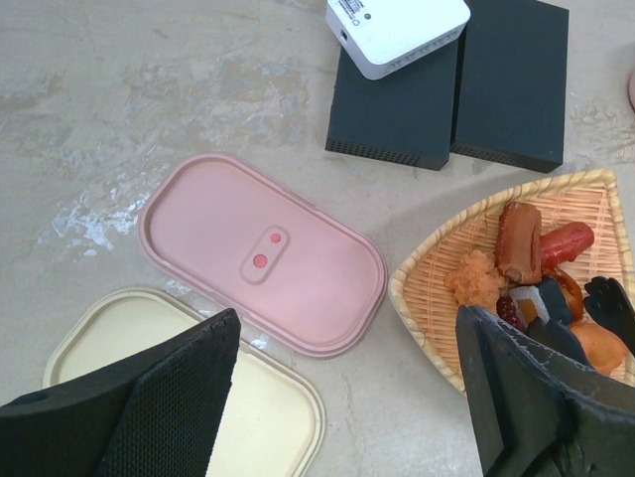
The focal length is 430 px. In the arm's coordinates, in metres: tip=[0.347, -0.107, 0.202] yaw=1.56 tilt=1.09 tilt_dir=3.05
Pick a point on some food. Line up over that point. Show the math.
Food: pixel (518, 238)
Spot straight below the gripper: (326, 331)
Gap right in the picture ≈ 0.137 m
Gap up in the picture ≈ 0.066 m
Picture right, in the arm's axes = (cos(yaw), sin(yaw)) = (cos(1.56), sin(1.56)) = (0.011, 1.000)
Picture up, in the arm's axes = (-sin(yaw), cos(yaw)) = (-1.000, 0.011)
Move = gap right · picture right + gap up · picture up = 0.137 · (0.011, 1.000) + 0.066 · (-1.000, 0.011) = (-0.064, 0.138) m
New position = tip + move = (0.347, -0.107) + (-0.064, 0.138) = (0.283, 0.031) m
Distance to move = √((-0.064)² + 0.138²) = 0.152 m
Lined up already (within 0.02 m)? 0.152 ≥ 0.02, so no
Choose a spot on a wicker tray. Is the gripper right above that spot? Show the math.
Wicker tray: pixel (573, 198)
Spot straight below the gripper: (326, 331)
Gap right in the picture ≈ 0.203 m
Gap up in the picture ≈ 0.109 m
Picture right, in the arm's axes = (cos(yaw), sin(yaw)) = (cos(1.56), sin(1.56)) = (0.011, 1.000)
Picture up, in the arm's axes = (-sin(yaw), cos(yaw)) = (-1.000, 0.011)
Move = gap right · picture right + gap up · picture up = 0.203 · (0.011, 1.000) + 0.109 · (-1.000, 0.011) = (-0.107, 0.204) m
New position = tip + move = (0.347, -0.107) + (-0.107, 0.204) = (0.240, 0.097) m
Distance to move = √((-0.107)² + 0.204²) = 0.230 m
Lined up (within 0.02 m)? 0.230 ≥ 0.02, so no
